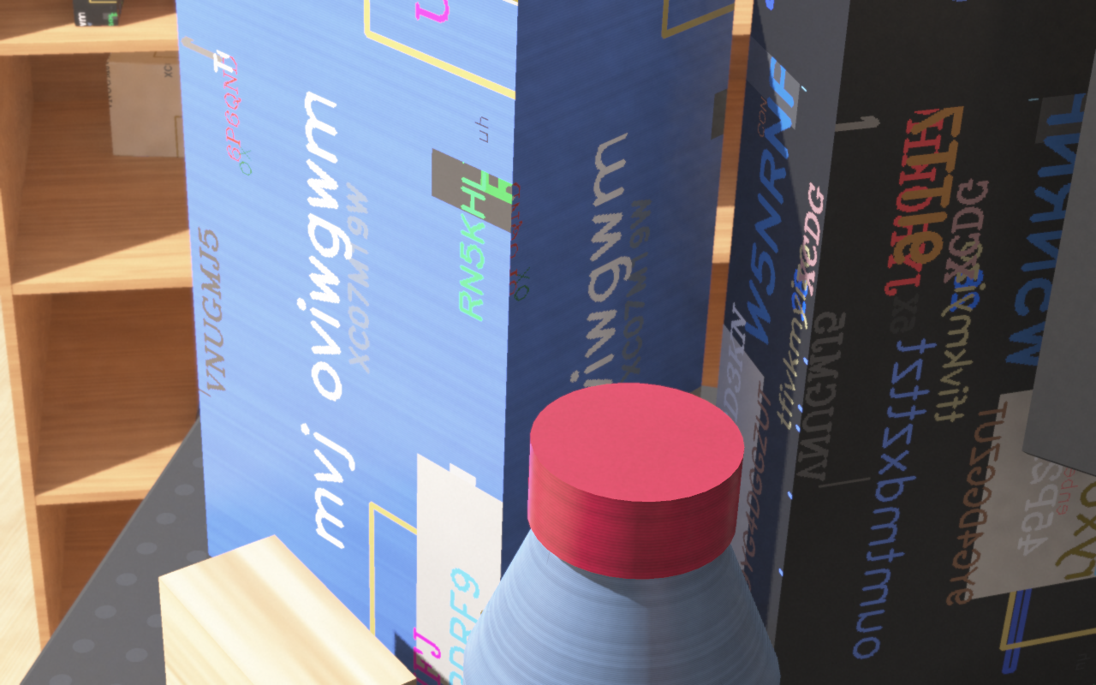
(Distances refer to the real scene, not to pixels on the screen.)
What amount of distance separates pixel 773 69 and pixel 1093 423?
0.282 feet

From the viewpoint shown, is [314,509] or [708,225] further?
[314,509]

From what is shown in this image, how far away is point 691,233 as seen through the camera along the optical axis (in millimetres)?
411

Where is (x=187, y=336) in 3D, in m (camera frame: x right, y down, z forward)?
(-0.287, -0.004, 1.651)

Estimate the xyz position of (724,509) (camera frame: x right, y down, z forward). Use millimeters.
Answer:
(24, 23, 286)

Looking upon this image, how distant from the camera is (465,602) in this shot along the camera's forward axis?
418 mm

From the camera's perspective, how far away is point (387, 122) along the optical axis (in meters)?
0.380

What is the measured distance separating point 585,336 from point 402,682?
74 millimetres

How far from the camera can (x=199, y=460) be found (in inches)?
20.32

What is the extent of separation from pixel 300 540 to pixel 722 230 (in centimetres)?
104.3

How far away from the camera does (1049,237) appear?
0.383 metres

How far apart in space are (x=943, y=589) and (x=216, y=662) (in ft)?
0.479

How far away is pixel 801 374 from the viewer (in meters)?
0.383

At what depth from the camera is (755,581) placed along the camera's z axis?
0.419 meters

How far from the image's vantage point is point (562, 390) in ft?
1.307

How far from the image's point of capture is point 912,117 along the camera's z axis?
0.360m

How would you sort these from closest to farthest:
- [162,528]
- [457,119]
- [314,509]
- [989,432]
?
[457,119]
[989,432]
[314,509]
[162,528]

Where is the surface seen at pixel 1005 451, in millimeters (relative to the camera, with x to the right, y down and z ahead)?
(90, 21, 407)

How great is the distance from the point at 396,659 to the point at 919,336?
0.115 metres

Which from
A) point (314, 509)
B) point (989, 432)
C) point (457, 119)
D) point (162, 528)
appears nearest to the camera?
point (457, 119)

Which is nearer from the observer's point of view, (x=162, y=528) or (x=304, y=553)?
(x=304, y=553)

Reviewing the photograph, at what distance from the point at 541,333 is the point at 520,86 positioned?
0.174 ft

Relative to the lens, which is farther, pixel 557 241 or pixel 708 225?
pixel 708 225
